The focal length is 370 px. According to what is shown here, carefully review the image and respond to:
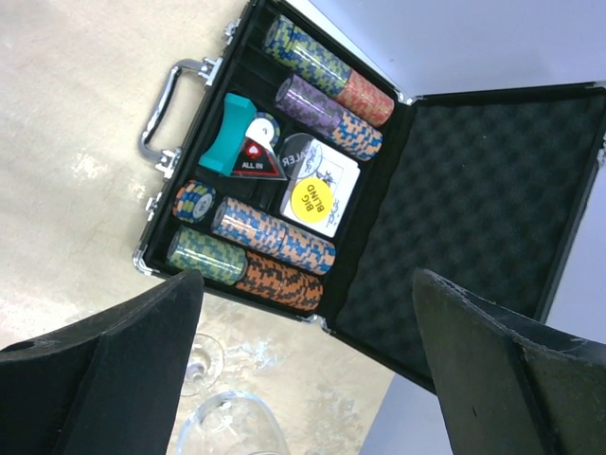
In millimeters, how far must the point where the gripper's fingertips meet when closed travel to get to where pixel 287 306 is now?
274

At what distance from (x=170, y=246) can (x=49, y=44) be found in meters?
0.199

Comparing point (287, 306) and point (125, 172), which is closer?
point (125, 172)

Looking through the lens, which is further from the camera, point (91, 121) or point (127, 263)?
point (127, 263)

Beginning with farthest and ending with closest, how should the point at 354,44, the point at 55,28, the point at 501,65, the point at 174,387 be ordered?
the point at 354,44 > the point at 501,65 > the point at 55,28 > the point at 174,387

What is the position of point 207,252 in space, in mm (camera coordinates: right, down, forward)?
(-97, 18, 351)

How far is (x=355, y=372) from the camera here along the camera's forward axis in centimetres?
51.1

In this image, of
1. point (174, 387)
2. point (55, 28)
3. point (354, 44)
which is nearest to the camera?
point (174, 387)

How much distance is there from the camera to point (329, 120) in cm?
39.6

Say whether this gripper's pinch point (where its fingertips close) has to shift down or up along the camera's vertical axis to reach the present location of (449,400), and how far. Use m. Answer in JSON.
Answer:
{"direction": "down", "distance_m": 0.033}

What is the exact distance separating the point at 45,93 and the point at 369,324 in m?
0.374

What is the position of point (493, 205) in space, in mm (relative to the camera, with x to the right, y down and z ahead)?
(173, -26, 350)

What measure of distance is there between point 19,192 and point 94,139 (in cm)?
7.6

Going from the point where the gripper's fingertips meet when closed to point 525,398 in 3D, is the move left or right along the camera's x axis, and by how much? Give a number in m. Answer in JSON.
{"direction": "right", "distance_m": 0.043}

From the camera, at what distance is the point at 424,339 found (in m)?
0.135

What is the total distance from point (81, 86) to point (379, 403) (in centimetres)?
53.0

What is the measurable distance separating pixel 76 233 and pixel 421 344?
0.338 m

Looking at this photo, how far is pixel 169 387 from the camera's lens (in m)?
0.114

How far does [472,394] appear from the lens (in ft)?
0.312

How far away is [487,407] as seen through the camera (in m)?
0.088

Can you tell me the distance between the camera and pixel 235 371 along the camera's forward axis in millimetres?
428

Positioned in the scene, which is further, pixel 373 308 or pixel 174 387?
pixel 373 308

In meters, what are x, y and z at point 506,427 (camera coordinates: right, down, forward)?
(0.042, 0.042, 0.079)

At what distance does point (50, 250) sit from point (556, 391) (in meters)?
0.384

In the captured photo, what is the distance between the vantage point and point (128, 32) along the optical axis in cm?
33.9

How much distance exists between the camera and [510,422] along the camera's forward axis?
7.8cm

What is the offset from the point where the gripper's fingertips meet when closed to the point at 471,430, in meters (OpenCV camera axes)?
(0.044, 0.034, -0.053)
